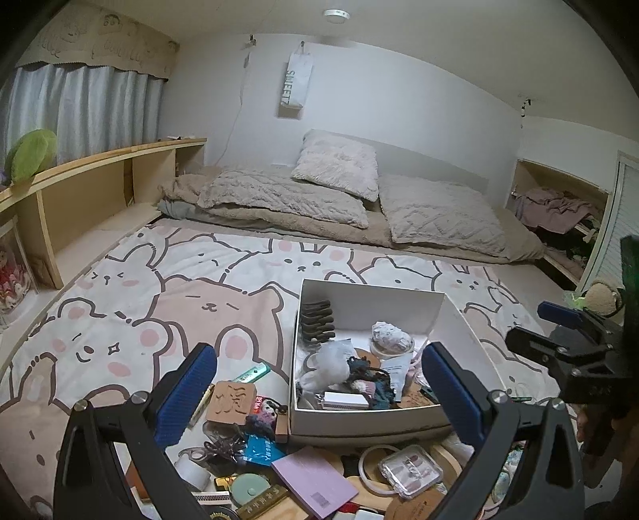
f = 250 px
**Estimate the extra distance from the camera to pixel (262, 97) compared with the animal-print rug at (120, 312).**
61.5cm

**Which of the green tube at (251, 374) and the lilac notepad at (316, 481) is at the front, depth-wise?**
The lilac notepad

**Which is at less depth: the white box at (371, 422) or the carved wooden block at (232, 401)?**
The white box

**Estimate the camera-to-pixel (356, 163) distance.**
101.5cm

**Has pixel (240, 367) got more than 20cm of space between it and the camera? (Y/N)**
Y

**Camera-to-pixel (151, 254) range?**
60.8cm

